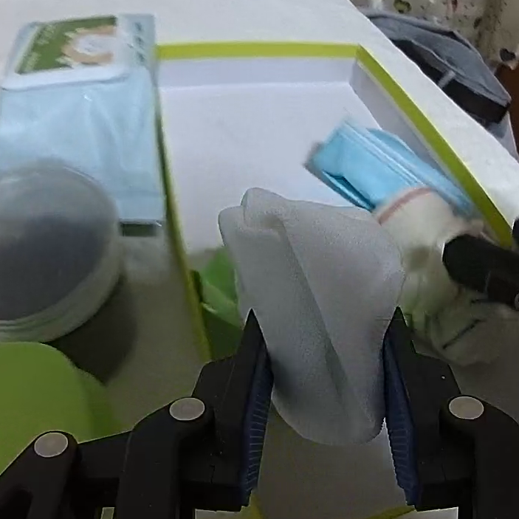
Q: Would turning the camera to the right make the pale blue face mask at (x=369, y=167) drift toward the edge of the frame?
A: No
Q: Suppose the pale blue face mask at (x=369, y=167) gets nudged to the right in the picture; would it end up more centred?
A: No
